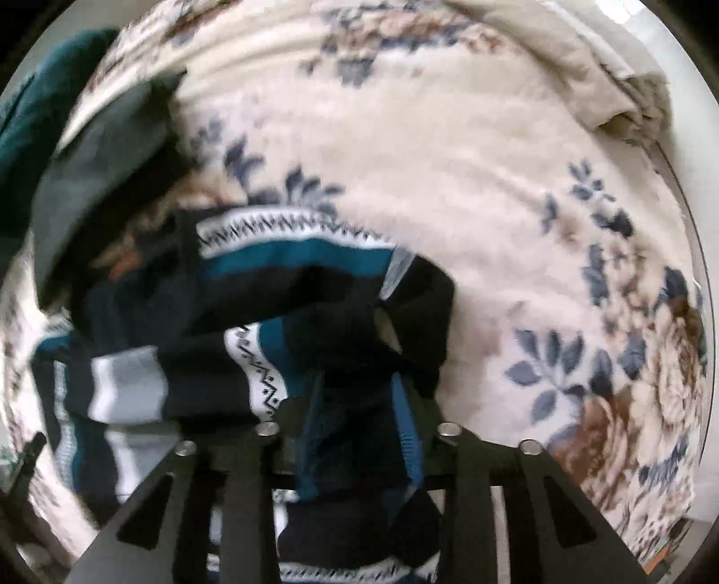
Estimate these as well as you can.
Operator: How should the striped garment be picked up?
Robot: Pinch a fold and lift gently.
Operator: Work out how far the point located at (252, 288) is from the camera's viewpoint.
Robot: approximately 16 centimetres
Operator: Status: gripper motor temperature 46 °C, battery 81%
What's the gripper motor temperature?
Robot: The gripper motor temperature is 46 °C.
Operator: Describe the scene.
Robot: A dark garment with white, grey and blue bands lies crumpled on a cream fabric with a floral print. The black jaws of a gripper reach in from the bottom edge. More dark and teal fabric is at the upper left, and a beige cloth is at the upper right.
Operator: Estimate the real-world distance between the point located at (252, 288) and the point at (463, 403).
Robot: approximately 15 centimetres
